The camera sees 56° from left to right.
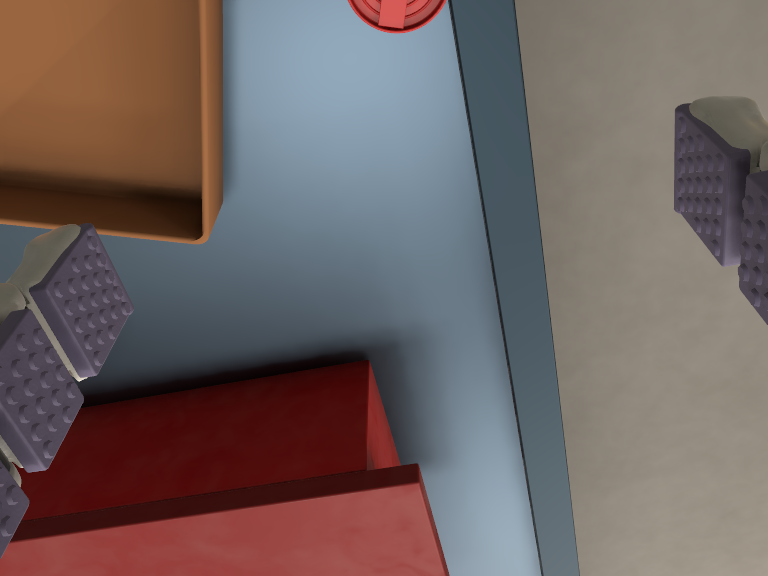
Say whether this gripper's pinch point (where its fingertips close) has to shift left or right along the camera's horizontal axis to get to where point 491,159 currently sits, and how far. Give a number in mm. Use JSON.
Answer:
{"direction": "right", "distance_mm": 76}

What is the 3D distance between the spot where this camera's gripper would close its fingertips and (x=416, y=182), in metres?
0.413

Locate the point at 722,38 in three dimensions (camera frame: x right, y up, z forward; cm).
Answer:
(64.1, 47.2, 137.6)

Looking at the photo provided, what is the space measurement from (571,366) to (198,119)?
1475 millimetres

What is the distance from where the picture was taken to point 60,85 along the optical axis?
509 mm

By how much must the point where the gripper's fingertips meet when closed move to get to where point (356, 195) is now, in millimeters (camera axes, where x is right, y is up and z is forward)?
(-21, 56, 413)

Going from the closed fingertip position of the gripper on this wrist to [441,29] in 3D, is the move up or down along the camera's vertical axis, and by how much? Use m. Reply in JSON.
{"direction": "up", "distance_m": 0.160}

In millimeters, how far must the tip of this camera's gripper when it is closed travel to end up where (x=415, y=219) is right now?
428

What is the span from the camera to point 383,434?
0.656 meters

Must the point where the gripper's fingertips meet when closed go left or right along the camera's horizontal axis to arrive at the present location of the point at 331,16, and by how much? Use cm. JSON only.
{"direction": "left", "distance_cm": 3.5}

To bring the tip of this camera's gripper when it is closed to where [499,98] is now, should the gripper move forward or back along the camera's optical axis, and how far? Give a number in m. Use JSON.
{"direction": "forward", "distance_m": 0.339}

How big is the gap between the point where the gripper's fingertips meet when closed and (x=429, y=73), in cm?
38.6

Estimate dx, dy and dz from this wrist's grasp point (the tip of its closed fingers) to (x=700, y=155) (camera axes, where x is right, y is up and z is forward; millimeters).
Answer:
(56, 8, -21)

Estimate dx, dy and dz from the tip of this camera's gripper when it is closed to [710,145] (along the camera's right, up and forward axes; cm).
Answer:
(5.6, 0.9, -2.6)

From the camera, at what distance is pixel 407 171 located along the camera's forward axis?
0.551 meters

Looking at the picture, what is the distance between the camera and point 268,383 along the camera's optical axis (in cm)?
65.6

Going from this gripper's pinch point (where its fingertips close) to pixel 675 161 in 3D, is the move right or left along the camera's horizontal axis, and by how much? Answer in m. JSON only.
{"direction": "right", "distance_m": 0.057}

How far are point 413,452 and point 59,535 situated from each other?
1.061 feet

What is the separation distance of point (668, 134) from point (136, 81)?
48.99 inches

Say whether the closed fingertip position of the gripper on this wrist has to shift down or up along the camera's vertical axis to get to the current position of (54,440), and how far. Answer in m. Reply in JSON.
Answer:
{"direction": "down", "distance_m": 0.042}
